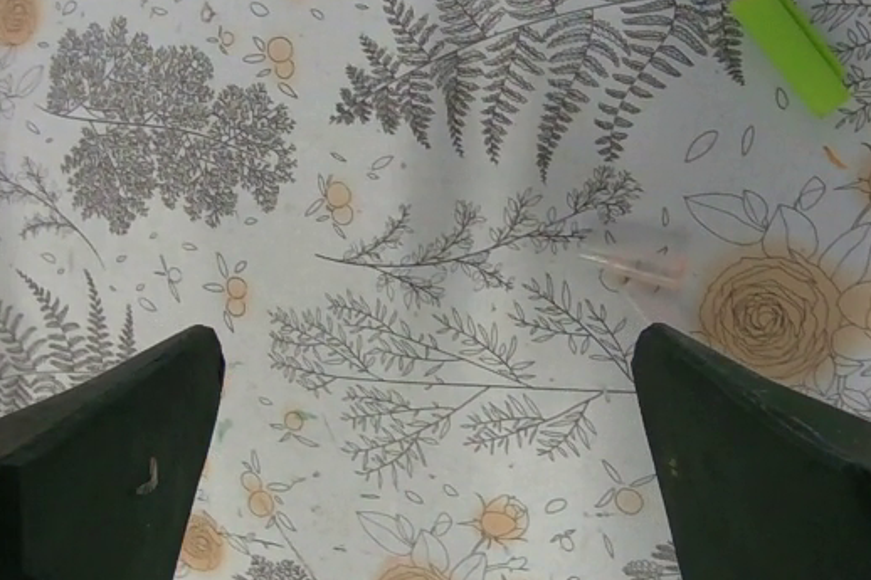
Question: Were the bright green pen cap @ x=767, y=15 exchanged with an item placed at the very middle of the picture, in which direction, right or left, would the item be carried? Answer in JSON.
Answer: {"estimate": "right"}

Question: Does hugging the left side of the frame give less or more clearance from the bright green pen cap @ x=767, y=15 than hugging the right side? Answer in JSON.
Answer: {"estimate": "more"}

